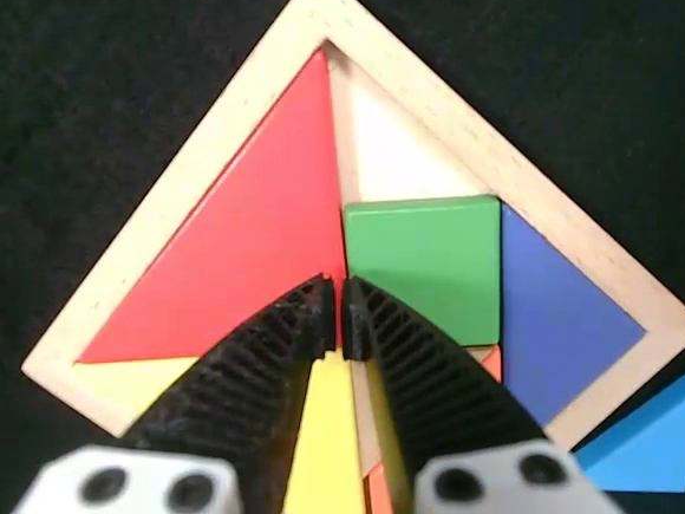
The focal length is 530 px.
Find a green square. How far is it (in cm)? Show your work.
Pixel: (419, 267)
Endpoints: (348, 271), (500, 271)
Span in pixels = 500 − 348 = 152 px
Real span ≈ 3.6 cm
Distance from the camera = focal length × real span ÷ span in pixels = 530 × 3.6 ÷ 152 = 12.6 cm
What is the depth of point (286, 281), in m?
0.132
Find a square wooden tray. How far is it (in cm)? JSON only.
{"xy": [467, 123], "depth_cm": 12.5}
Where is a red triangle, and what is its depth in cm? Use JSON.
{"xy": [237, 244], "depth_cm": 12.9}
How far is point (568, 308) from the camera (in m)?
0.132
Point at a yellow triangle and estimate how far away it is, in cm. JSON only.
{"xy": [124, 383], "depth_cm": 13.9}
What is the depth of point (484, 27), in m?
0.122
